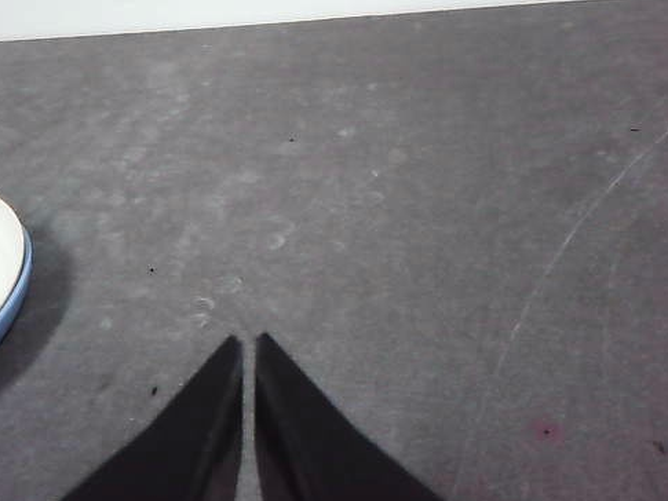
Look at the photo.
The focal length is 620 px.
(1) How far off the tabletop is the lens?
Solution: The camera is at 21.1 cm.
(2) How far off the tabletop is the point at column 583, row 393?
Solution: It's 0.0 cm up.
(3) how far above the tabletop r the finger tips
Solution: I'd estimate 12.1 cm.
